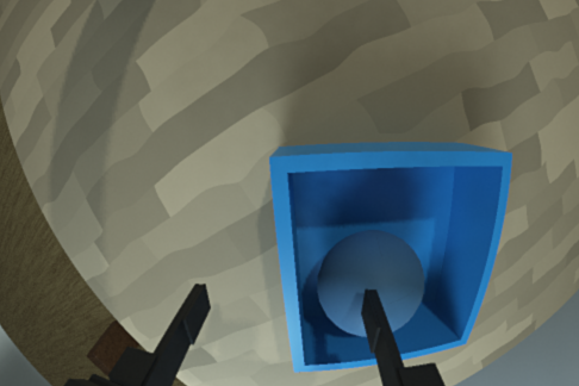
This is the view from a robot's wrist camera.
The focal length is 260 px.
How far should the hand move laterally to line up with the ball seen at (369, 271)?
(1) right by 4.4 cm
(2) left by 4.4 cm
(1)
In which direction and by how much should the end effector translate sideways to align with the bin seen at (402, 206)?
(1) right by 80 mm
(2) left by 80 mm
(1)
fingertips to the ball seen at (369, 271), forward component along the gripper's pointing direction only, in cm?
1.2 cm
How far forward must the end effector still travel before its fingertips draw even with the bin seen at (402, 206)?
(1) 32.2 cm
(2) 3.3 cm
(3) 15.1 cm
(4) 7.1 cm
(4)
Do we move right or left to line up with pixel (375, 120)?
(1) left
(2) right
(2)
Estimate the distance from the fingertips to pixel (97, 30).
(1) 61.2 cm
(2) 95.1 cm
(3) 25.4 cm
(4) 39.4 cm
(3)
